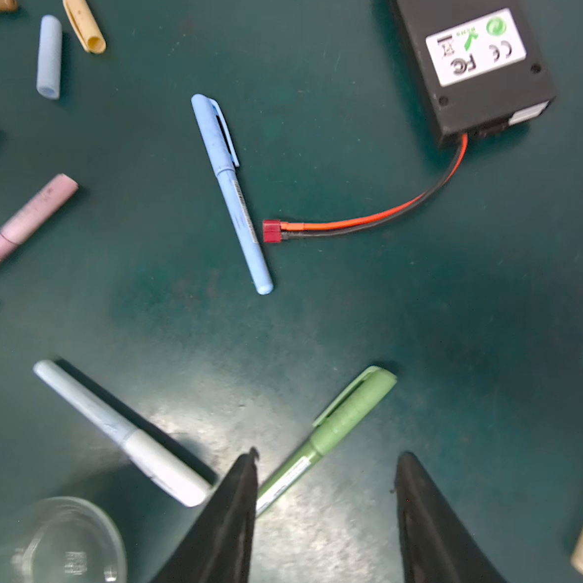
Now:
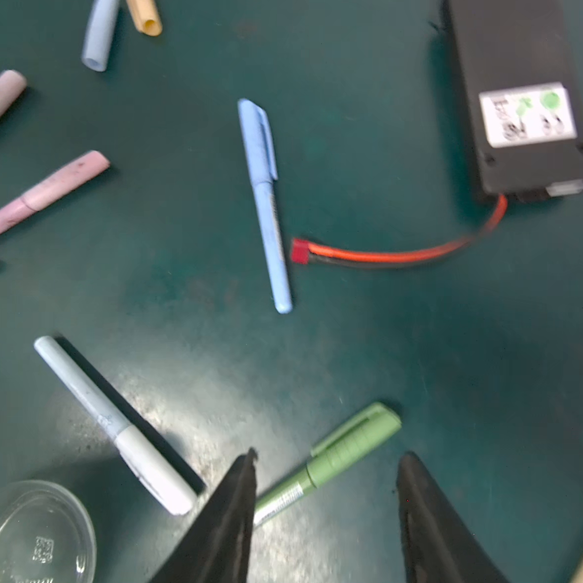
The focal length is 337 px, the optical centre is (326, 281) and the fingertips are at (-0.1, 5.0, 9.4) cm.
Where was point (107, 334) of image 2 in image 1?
[102, 348]
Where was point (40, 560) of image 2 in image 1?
[74, 573]
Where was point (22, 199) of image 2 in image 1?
[2, 234]
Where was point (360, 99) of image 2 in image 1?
[310, 69]
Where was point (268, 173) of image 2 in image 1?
[229, 161]
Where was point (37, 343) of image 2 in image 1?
[37, 367]
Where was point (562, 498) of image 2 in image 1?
[571, 426]
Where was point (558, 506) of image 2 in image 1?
[569, 435]
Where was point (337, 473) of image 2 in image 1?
[340, 438]
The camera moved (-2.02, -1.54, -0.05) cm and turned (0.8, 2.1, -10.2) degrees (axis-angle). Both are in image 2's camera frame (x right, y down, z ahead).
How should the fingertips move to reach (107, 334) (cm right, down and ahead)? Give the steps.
Same point in image 1: (102, 348)
Lens distortion: small
Without the rotation = (102, 348) rotated by (-0.8, -2.1, 10.2) degrees = (74, 312)
Parallax in x = 74 - 107 = -33 px
Pixels from centre = 74 - 326 = -252 px
Depth = (focal length * move right - pixels from centre * move ahead) / parallax = (337 * (-2.02) - (-252) * (-0.05)) / (-33) = (-680.74 - 12.6) / (-33) = -693.34 / (-33) = 21.0 cm
Right of the camera ~ -13.8 cm
Down from the camera ~ 3.2 cm
Offset = (right, down, depth) - fingertips = (-13.8, 3.2, 21.0) - (-0.1, 5.0, 9.4) = (-13.7, -1.8, 11.6) cm
Is that point where the fingertips would close? no
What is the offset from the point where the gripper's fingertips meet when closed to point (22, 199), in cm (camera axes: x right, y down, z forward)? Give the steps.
Same point in image 1: (2, 234)
Lens distortion: small
Without the rotation = (2, 234) rotated by (-0.8, -2.1, 10.2) degrees = (-8, 178)
Parallax in x = -8 - 22 = -30 px
Pixels from centre = -8 - 326 = -334 px
Depth = (focal length * move right - pixels from centre * move ahead) / parallax = (337 * (-2.02) - (-334) * (-0.05)) / (-30) = (-680.74 - 16.7) / (-30) = -697.44 / (-30) = 23.2 cm
Right of the camera ~ -21.1 cm
Down from the camera ~ -5.3 cm
Offset = (right, down, depth) - fingertips = (-21.1, -5.3, 23.2) - (-0.1, 5.0, 9.4) = (-21.0, -10.3, 13.8) cm
Is that point where the fingertips would close? no
